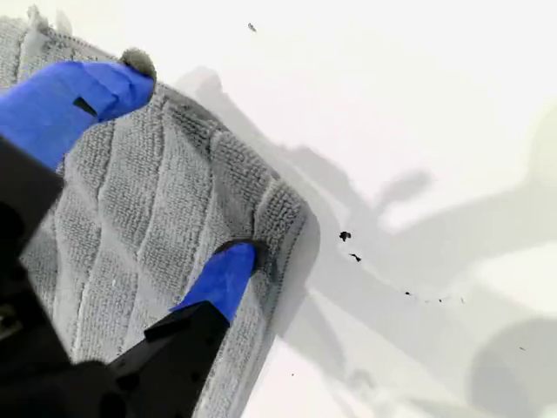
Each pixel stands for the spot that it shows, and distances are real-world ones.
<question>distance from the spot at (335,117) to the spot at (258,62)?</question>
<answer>3.5 centimeters</answer>
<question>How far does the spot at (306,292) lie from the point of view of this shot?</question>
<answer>15.4 centimeters</answer>
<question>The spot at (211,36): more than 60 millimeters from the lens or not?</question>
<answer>yes</answer>
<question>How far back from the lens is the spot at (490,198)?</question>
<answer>11.6 centimeters</answer>
